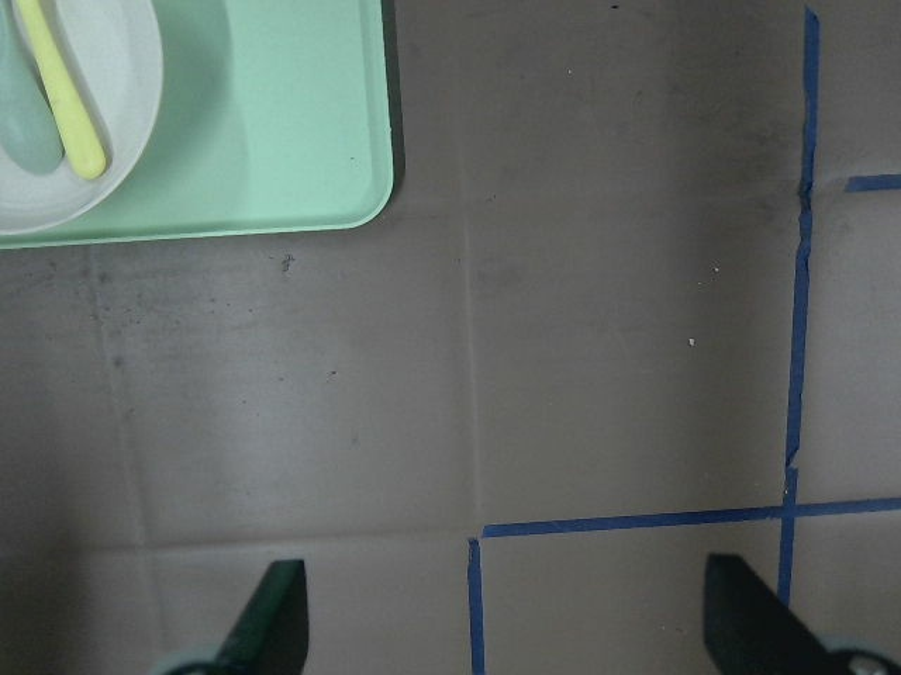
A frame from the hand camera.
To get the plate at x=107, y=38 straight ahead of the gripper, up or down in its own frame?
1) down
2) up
2) up
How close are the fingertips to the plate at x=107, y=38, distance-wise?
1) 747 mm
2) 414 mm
2) 414 mm
